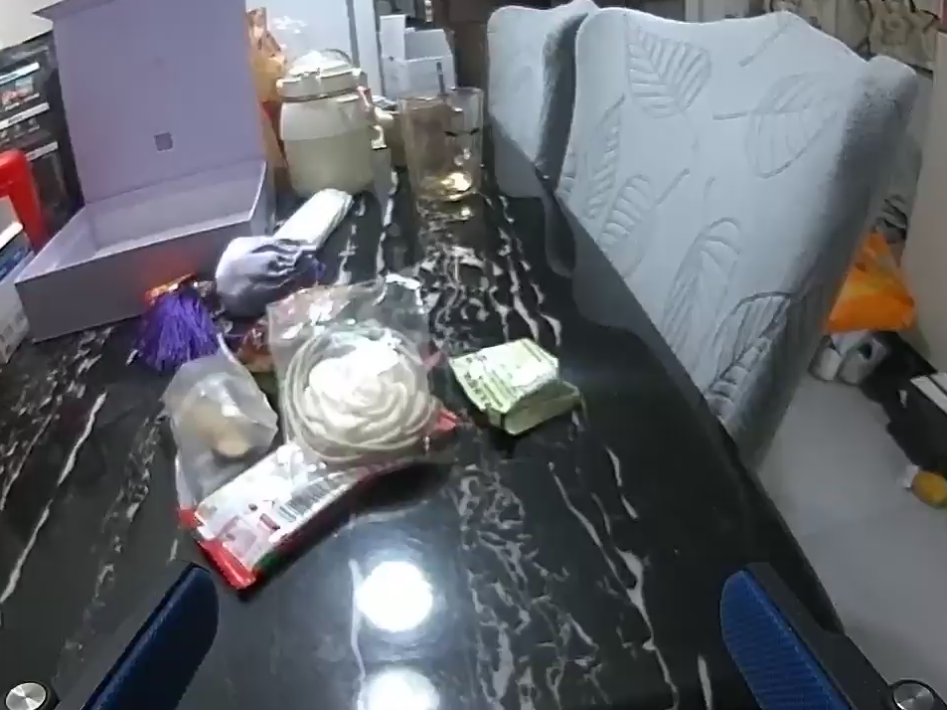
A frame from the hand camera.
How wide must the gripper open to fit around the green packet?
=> around 0.049 m
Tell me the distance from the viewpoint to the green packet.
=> around 0.320 m
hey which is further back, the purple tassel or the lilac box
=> the lilac box
